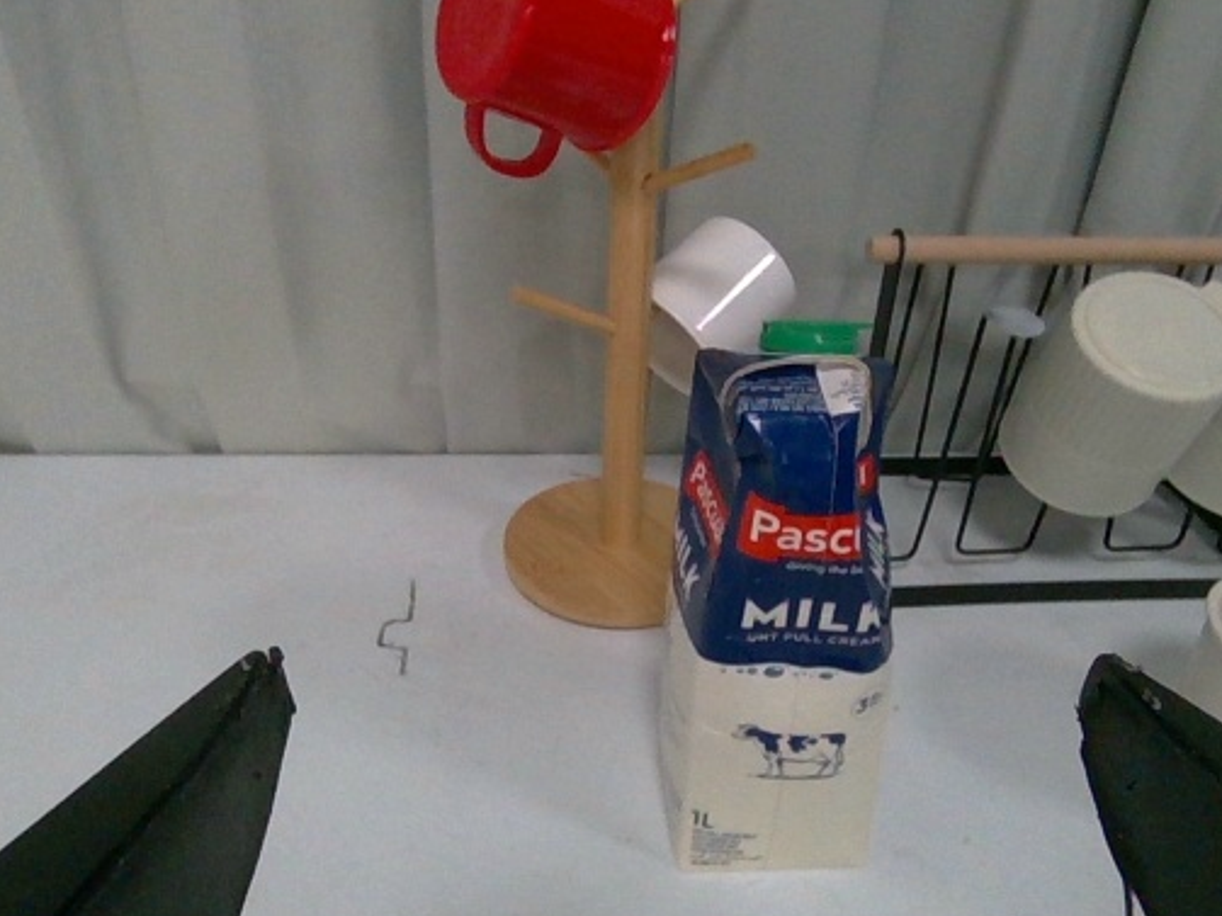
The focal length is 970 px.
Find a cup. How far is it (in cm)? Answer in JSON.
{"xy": [555, 30], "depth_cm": 33.7}
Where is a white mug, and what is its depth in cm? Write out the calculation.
Position in the image: (1130, 375)
Opposite edges: (1034, 495), (1199, 287)
Span in the image = √((1199 − 1034)² + (495 − 287)²) = 265 px
Real span ≈ 12.0 cm
Depth = focal length × real span ÷ span in the image = 970 × 12.0 ÷ 265 = 43.9 cm
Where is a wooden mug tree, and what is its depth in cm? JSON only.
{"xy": [586, 550], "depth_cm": 51.8}
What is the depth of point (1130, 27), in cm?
49.2
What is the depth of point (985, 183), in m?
0.52
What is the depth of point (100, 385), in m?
0.57
